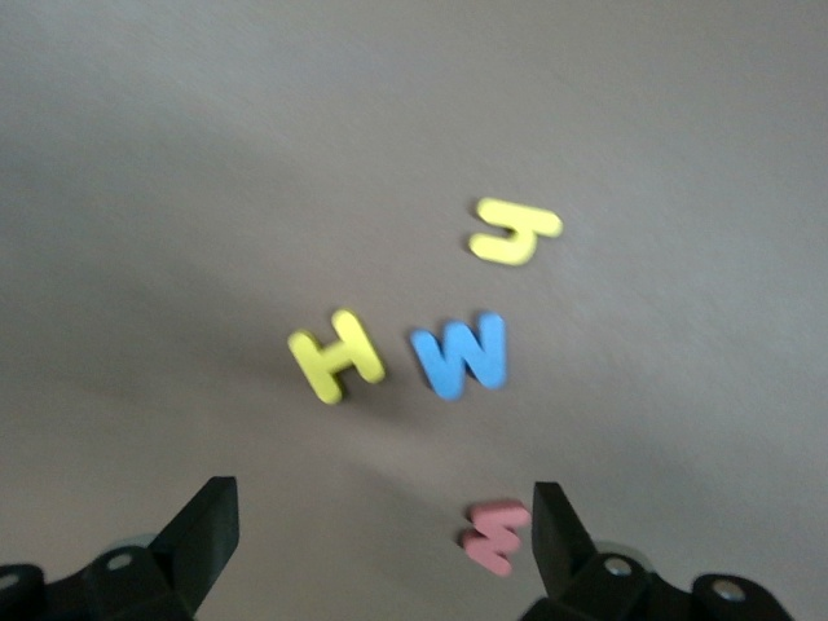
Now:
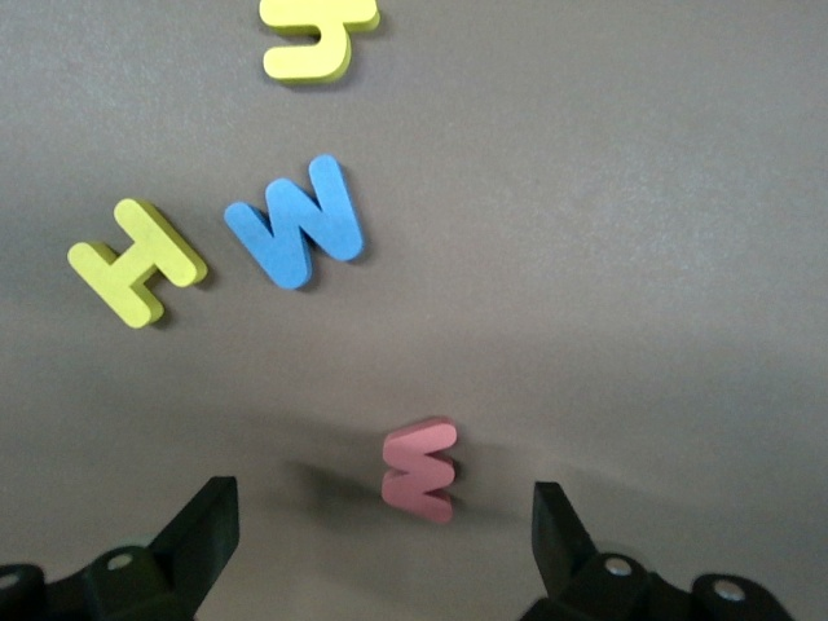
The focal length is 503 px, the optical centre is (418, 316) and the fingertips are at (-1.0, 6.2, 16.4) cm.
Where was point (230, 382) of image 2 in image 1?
[377, 451]
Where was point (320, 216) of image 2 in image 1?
[480, 354]
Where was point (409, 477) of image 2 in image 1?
[488, 540]
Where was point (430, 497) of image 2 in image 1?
[499, 557]
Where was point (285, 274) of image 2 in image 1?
[444, 387]
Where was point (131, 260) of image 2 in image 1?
[335, 354]
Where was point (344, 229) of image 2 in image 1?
[494, 367]
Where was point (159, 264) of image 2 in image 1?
[355, 361]
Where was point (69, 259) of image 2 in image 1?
[290, 345]
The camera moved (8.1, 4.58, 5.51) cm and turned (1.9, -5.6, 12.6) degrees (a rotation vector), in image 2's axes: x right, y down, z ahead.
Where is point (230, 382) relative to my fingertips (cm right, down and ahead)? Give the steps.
Same point in image 1: (377, 451)
Lens distortion: small
With the camera's turn undone = (377, 451) rotated by (-1.9, 5.6, -12.6) degrees = (458, 469)
Shift in x = 458 - 230 = 228 px
Pixels from centre = 458 - 418 = 40 px
Depth = (focal length * move right - pixels from centre * move ahead) / shift = (503 * 8.1 - 40 * 5.51) / 228 = (4074.3 - 220.4) / 228 = 3853.9 / 228 = 16.9 cm
Right of the camera = (x - centre x) * depth / focal length = (230 - 418) * 16.9 / 503 = -6.3 cm
Down from the camera = (y - centre y) * depth / focal length = (382 - 316) * 16.9 / 503 = 2.2 cm
Offset = (right, down, depth) - fingertips = (-6.3, 2.2, 16.9) - (-1.0, 6.2, 16.4) = (-5.3, -4.0, 0.5) cm
If I closed now, would that point be between the fingertips? no
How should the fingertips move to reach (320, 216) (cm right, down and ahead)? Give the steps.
Same point in image 1: (480, 354)
Lens distortion: small
With the camera's turn undone = (480, 354) rotated by (-1.9, 5.6, -12.6) degrees = (539, 351)
Shift in x = 539 - 320 = 219 px
Pixels from centre = 539 - 418 = 121 px
Depth = (focal length * move right - pixels from centre * move ahead) / shift = (503 * 8.1 - 121 * 5.51) / 219 = (4074.3 - 666.71) / 219 = 3407.59 / 219 = 15.6 cm
Right of the camera = (x - centre x) * depth / focal length = (320 - 418) * 15.6 / 503 = -3.0 cm
Down from the camera = (y - centre y) * depth / focal length = (216 - 316) * 15.6 / 503 = -3.1 cm
Offset = (right, down, depth) - fingertips = (-3.0, -3.1, 15.6) - (-1.0, 6.2, 16.4) = (-2.0, -9.3, -0.8) cm
If I closed now, would that point be between the fingertips? no
